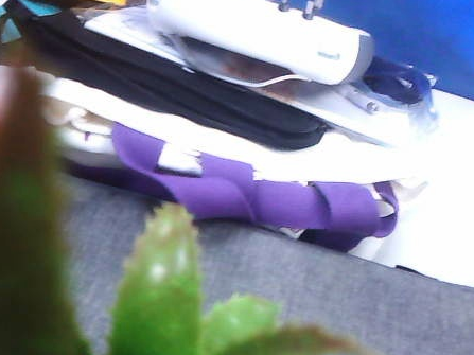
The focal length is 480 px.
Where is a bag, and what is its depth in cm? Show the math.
Pixel: (76, 53)
Edges: (16, 25), (318, 141)
Size in the image = √((318 − 16)² + (141 − 25)²) = 324 px
True size ≈ 25.0 cm
Distance from the camera = focal length × true size / size in the image = 480 × 25.0 / 324 = 37.0 cm
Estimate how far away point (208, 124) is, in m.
0.358
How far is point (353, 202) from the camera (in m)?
0.306
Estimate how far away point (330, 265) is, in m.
0.309
